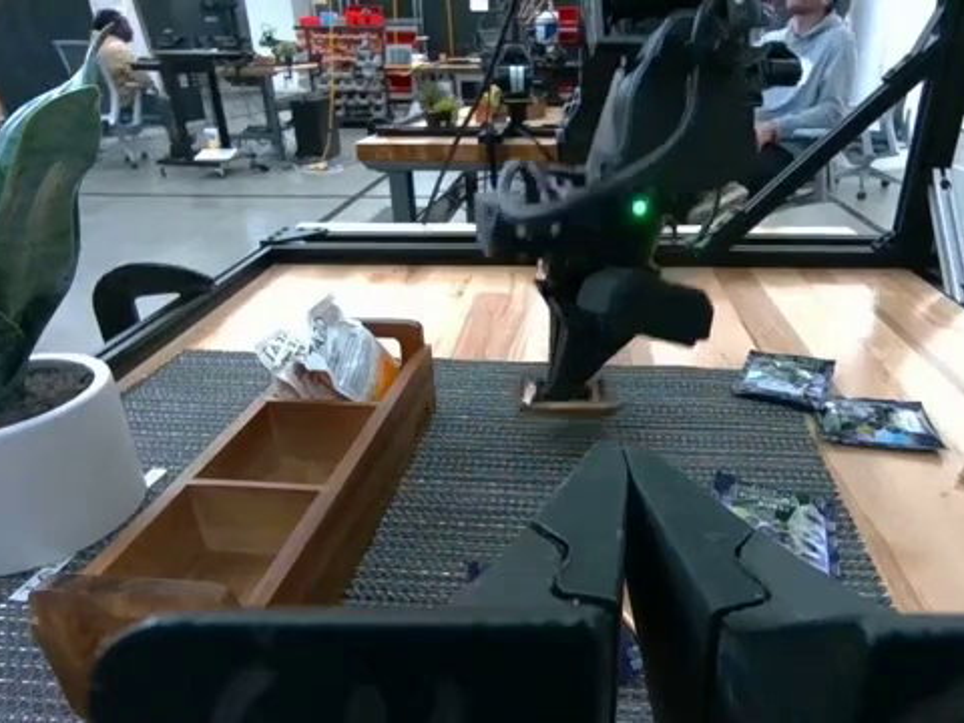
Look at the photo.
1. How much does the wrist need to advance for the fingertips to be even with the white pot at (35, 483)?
Approx. 168 mm.
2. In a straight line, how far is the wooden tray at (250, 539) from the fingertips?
Approximately 265 mm.
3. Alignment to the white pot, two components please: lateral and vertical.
It needs 263 mm to the left and 98 mm down.
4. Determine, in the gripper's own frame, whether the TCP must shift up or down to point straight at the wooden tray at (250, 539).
In the gripper frame, pointing straight at the wooden tray at (250, 539) requires the gripper to move down.
